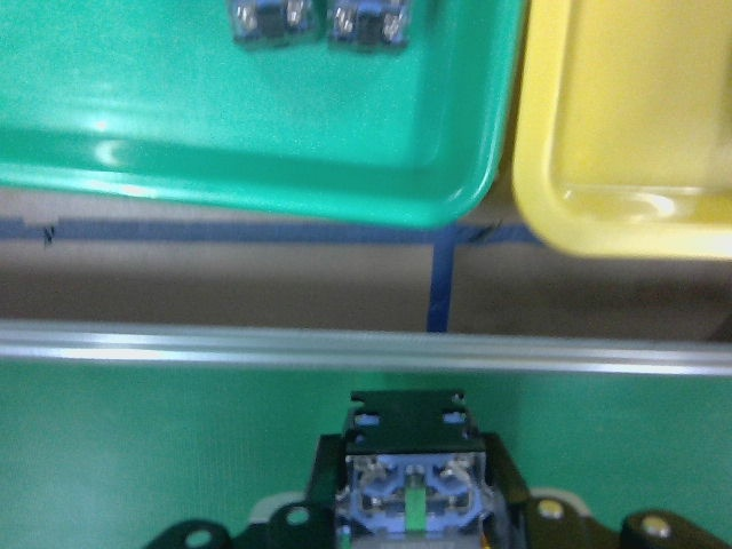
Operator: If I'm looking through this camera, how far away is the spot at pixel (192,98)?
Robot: 224 mm
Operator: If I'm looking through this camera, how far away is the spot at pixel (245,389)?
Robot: 188 mm
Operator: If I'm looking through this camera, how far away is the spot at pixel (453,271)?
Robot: 251 mm
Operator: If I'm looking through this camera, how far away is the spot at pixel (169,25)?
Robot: 216 mm
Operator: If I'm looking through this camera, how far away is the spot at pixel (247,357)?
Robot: 185 mm
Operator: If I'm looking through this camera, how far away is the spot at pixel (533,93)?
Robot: 202 mm
